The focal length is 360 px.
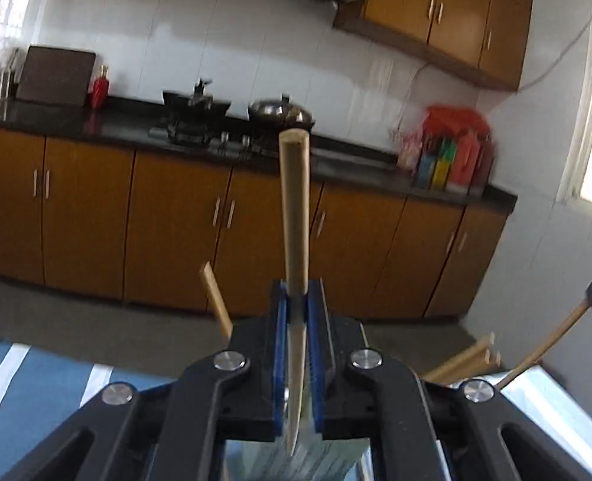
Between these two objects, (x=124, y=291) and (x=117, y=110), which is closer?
(x=124, y=291)

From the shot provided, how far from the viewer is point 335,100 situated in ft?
6.021

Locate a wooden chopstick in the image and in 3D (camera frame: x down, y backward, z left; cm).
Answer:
(295, 218), at (-0.6, -9.3, 0.0)

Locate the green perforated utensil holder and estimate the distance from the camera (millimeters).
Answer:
(298, 463), 319 millimeters

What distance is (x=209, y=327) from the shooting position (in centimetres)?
151.4

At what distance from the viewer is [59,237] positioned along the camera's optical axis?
4.014ft

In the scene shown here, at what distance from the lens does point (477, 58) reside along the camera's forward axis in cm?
156.1

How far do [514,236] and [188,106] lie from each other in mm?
1746

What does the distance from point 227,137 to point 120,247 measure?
622mm

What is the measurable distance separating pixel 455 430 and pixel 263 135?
1.552 metres

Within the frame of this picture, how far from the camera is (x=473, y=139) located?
172.4 centimetres

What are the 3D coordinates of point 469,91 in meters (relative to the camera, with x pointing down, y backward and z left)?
(-0.937, -2.008, -1.128)

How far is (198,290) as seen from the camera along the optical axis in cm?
147.7

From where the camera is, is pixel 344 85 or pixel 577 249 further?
pixel 344 85

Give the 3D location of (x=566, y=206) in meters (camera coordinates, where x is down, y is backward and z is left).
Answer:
(-0.127, -1.410, -1.325)

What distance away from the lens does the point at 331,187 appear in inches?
56.45

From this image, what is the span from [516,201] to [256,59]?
1.587 m

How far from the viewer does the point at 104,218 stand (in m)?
1.245

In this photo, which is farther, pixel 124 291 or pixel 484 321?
pixel 484 321

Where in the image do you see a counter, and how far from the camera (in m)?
(120, 129), 1.261 m
